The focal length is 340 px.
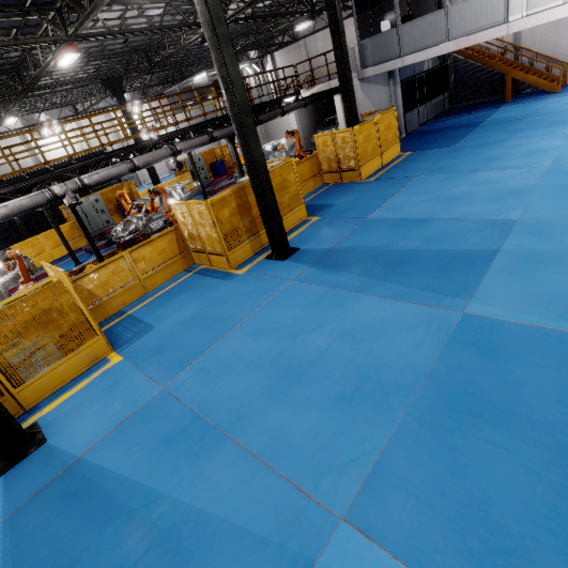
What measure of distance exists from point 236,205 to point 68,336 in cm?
564

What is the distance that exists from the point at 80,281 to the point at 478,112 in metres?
23.4

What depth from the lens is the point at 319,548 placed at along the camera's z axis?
3689mm

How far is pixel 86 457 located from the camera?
552 cm

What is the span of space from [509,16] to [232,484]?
17224mm

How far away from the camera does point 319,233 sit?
11098 mm

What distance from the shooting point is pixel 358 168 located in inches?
587

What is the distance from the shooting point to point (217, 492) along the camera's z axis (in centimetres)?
447

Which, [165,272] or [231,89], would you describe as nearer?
[231,89]

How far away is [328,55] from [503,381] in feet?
105

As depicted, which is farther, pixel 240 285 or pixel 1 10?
pixel 1 10

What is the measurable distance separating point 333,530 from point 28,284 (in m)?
11.4

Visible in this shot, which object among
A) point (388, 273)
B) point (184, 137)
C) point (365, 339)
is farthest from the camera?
point (184, 137)

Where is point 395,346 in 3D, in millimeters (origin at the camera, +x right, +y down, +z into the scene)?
(1859, 1034, 5912)

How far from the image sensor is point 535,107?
59.5ft

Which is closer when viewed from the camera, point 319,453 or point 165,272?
point 319,453

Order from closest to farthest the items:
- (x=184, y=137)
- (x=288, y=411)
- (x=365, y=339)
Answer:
(x=288, y=411) → (x=365, y=339) → (x=184, y=137)

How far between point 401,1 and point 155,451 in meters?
30.9

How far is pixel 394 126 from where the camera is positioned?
16.6 meters

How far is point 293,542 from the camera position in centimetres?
379

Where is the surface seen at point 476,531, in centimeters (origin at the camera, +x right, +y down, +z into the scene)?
(186, 239, 351)

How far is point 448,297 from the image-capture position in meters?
6.64

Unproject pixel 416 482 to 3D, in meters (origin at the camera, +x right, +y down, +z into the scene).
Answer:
(1.48, 2.22, 4.00)
